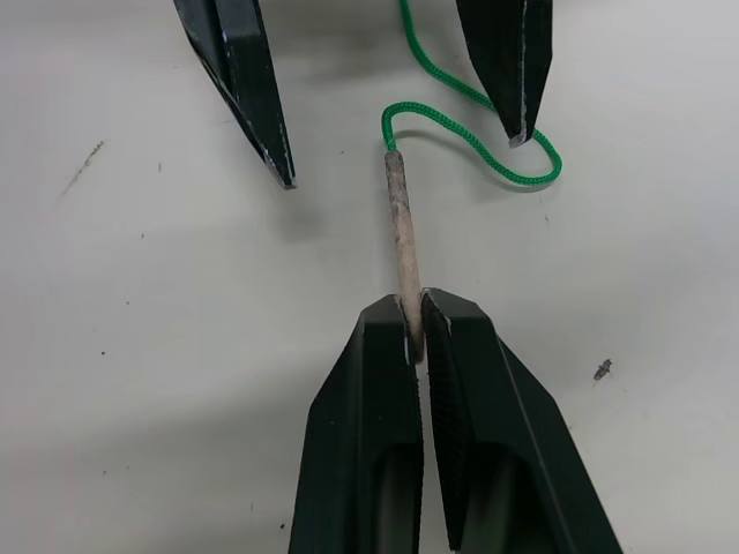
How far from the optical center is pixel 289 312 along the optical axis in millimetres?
114

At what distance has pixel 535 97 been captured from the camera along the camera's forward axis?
0.348 feet

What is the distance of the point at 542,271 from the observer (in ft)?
0.41

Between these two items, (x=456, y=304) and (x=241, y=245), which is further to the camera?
(x=241, y=245)

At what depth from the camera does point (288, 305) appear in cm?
11.5

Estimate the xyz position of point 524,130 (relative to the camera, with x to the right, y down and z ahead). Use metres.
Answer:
(0.037, -0.034, 0.108)

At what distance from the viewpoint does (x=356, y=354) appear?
0.07 meters

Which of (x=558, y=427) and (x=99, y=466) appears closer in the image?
(x=558, y=427)

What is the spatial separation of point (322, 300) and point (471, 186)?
2.15 inches

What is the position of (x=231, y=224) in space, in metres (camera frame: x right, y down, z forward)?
(-0.037, -0.013, 0.122)

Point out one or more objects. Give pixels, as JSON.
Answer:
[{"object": "lace", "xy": [469, 136]}]

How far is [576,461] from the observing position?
0.203ft

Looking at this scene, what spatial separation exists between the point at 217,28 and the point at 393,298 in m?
0.07

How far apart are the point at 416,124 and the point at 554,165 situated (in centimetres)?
4.4

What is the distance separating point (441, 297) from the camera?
92 millimetres

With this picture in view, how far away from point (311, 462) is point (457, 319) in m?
0.03

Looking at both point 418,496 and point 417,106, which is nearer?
point 418,496

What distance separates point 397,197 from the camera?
0.390 feet
